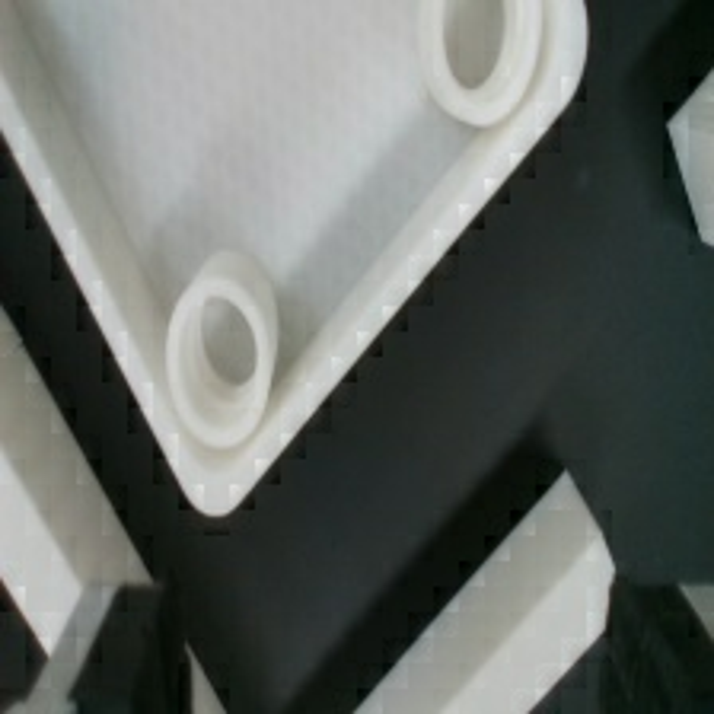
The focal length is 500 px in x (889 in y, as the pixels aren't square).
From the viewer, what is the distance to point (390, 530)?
207mm

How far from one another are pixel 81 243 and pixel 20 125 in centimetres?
2.6

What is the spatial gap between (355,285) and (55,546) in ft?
0.379

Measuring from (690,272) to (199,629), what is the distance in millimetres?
212

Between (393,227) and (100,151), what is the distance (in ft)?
0.343

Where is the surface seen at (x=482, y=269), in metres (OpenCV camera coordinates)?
(0.046, -0.018, 0.191)

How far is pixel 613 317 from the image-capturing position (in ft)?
0.647

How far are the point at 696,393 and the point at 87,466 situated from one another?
237mm

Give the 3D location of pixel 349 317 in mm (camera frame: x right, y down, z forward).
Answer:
(-5, -7, 174)

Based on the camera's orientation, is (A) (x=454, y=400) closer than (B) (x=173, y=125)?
No

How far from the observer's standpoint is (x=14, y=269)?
7.18 inches

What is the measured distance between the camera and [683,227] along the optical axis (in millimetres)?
193

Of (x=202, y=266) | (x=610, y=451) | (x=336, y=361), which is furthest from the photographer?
(x=610, y=451)

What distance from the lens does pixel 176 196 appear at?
0.593ft

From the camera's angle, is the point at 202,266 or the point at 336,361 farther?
the point at 202,266

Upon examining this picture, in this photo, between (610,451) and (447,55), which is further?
(610,451)

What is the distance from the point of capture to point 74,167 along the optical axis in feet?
0.561

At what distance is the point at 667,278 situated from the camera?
7.71 inches

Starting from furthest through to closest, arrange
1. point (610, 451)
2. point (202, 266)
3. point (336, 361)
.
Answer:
1. point (610, 451)
2. point (202, 266)
3. point (336, 361)

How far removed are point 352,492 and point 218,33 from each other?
0.108 metres

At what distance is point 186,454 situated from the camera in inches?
6.46

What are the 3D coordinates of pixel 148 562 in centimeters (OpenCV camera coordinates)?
(-8.6, 4.8, 20.4)

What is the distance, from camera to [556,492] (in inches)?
8.00
